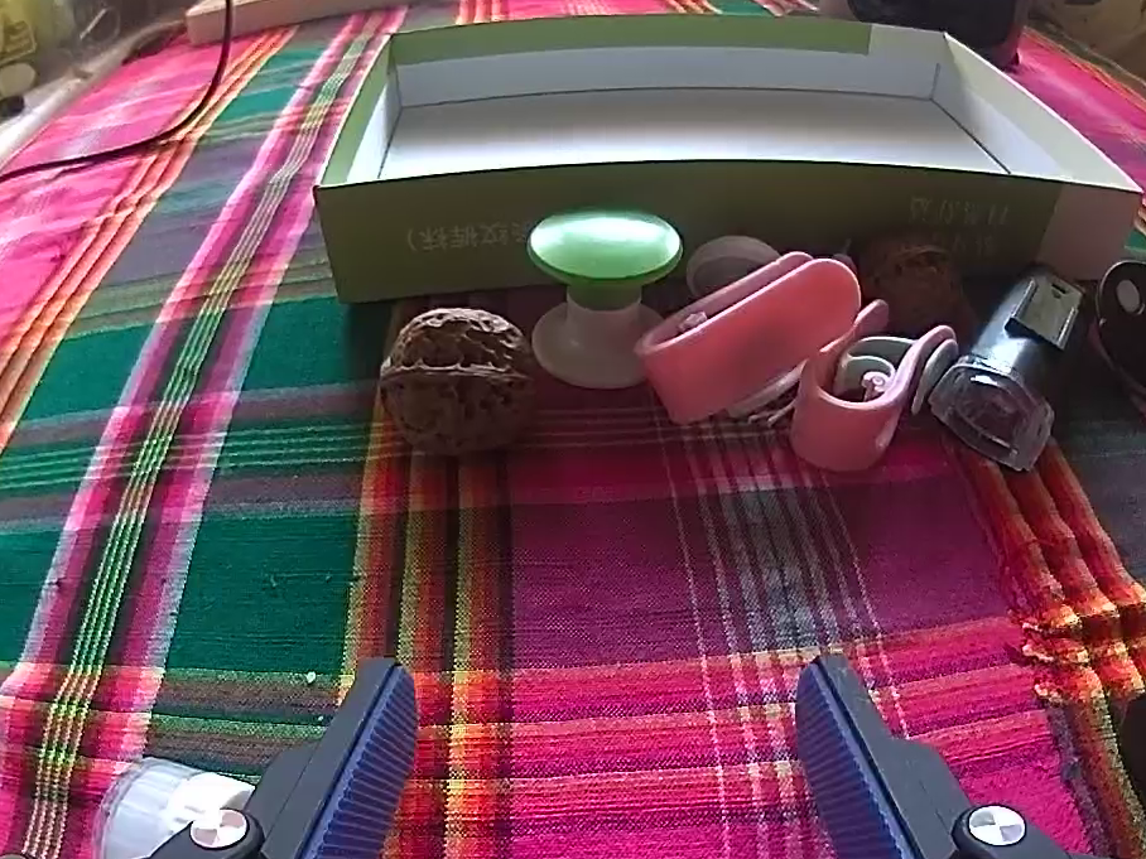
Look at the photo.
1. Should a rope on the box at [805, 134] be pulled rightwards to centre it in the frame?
No.
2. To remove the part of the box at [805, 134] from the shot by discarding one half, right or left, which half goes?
Right.
